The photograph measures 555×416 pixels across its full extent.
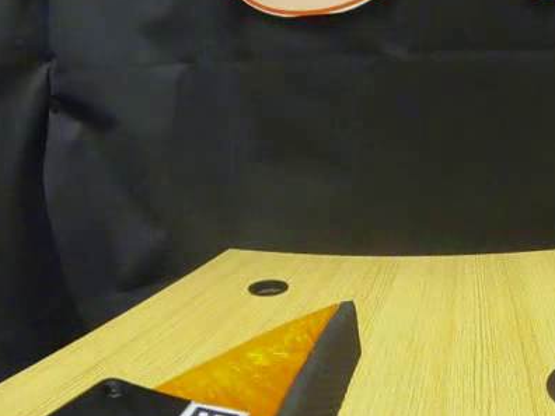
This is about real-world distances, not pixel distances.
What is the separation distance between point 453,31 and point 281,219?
443mm

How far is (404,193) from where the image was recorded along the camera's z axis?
2.182 ft

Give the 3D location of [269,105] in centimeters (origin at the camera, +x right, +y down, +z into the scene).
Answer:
(-1.5, -17.0, 66.5)

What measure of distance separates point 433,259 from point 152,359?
18.50 inches

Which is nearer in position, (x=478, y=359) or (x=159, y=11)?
(x=478, y=359)

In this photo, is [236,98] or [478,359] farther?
[236,98]

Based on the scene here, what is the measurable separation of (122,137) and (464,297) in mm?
587

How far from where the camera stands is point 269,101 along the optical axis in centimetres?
66.1

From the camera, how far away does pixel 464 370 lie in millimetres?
422

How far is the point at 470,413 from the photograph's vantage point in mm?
354

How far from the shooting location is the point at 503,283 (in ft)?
1.892

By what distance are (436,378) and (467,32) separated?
484 mm

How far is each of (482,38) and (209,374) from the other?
0.562 m

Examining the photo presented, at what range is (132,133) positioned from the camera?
0.716 metres

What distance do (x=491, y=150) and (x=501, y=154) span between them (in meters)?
0.017

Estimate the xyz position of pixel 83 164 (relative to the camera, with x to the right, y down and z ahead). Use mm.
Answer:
(-328, -58, 694)

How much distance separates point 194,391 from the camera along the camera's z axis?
0.361 feet

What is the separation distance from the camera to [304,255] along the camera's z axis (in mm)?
796

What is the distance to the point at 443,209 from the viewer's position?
2.159 feet

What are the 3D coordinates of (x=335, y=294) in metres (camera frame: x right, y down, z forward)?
(0.076, 0.143, 0.644)
